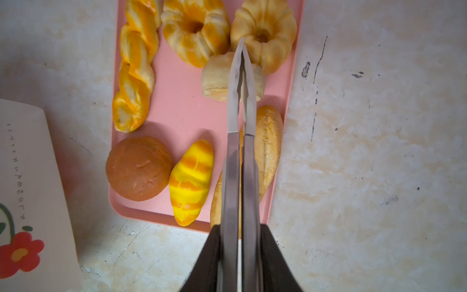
- Would cropping away the right half of the photo leave the brown round bun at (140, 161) in it?
- yes
- Splitting the image down the middle and listing items per half, on which half's list, left or right, does the brown round bun not appear?
- right
